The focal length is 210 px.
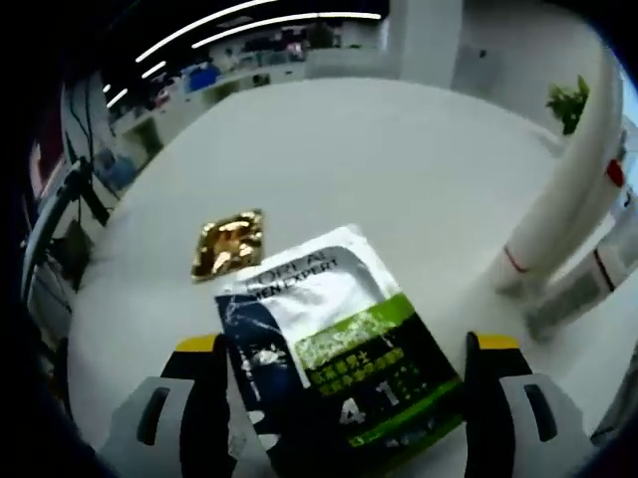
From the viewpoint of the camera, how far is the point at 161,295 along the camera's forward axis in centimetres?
12.9

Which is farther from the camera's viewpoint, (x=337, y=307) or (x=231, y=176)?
(x=231, y=176)

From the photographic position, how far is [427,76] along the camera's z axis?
1.760m

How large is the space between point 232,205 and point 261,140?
15.2 centimetres

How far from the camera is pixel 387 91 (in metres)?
0.511

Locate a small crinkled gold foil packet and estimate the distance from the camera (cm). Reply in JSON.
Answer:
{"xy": [229, 242], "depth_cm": 15.9}

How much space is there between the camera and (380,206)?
18.3 cm

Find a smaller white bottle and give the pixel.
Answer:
(588,284)

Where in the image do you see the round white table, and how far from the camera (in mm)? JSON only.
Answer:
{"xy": [399, 169], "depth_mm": 220}

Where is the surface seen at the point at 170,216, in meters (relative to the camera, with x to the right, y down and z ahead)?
(-0.196, -0.033, 0.187)

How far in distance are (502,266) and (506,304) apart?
3.3 centimetres

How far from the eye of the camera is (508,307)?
11.9cm

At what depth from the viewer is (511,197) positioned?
20.1 centimetres

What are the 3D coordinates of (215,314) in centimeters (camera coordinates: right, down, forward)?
(-8.6, 4.8, 12.3)

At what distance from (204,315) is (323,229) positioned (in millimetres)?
113

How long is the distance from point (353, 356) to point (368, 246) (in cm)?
8.0

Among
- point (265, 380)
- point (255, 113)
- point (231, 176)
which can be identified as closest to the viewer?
point (265, 380)

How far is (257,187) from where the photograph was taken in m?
0.205

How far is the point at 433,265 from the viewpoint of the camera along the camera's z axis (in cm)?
14.5

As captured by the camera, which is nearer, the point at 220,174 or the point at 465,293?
the point at 465,293
